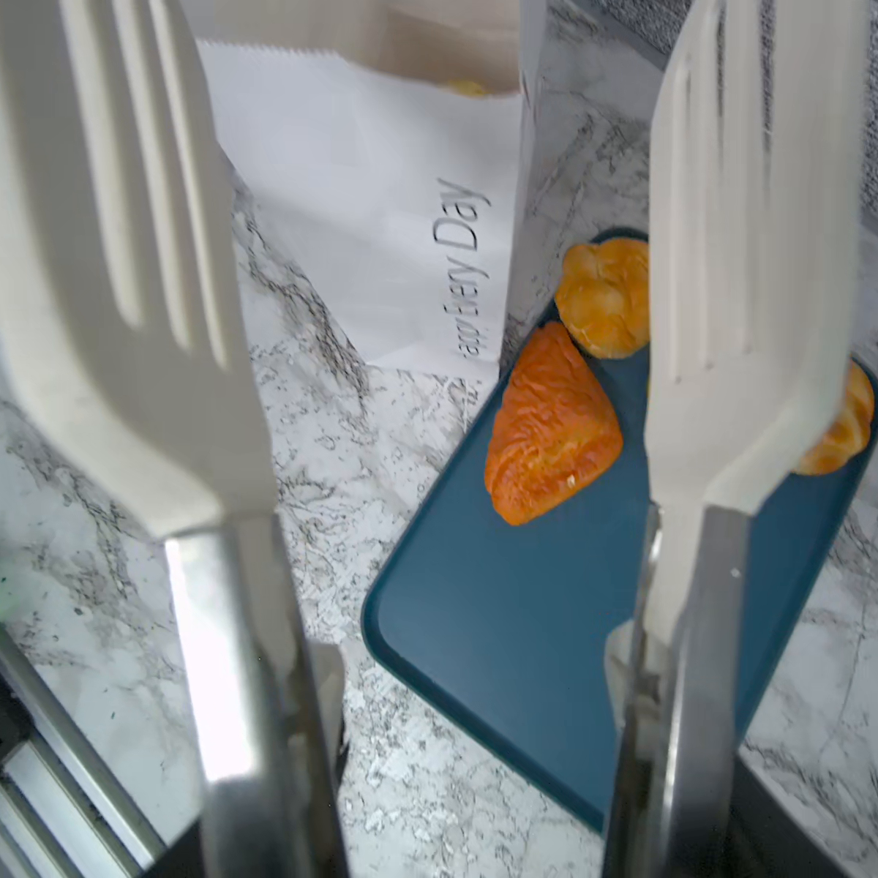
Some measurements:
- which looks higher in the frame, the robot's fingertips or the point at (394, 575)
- The point at (394, 575)
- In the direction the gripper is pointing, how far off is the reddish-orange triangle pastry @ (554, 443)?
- 243mm
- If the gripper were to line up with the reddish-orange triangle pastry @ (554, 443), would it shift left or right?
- Right
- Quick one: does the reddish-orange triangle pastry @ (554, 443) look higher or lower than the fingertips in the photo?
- Higher
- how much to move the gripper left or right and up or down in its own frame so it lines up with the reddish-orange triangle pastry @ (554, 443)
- 44mm right, 82mm down
